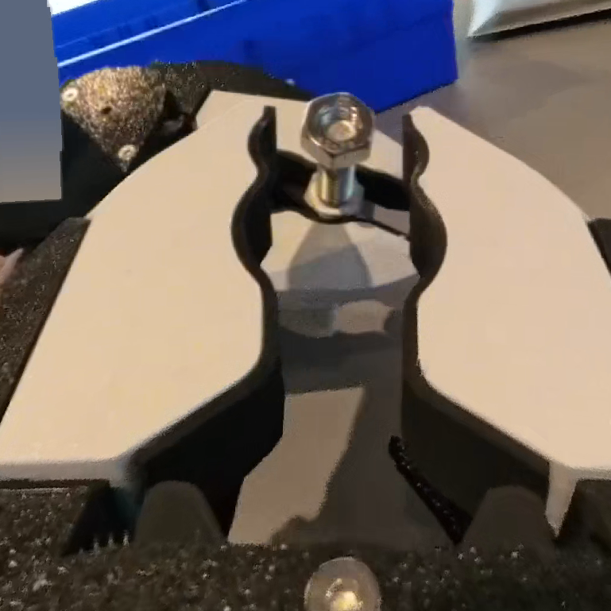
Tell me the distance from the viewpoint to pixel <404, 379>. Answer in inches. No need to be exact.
The depth is 3 in.

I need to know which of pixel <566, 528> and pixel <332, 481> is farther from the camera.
Pixel <332, 481> is farther.

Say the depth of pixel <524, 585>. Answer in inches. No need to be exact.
Around 2 in.

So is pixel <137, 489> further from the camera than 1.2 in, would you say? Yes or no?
yes

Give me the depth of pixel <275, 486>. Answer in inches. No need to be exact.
About 9 in.

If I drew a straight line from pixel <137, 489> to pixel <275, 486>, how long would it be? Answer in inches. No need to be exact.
It comes to 6 in.

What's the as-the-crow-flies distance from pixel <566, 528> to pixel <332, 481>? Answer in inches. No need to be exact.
It comes to 6 in.

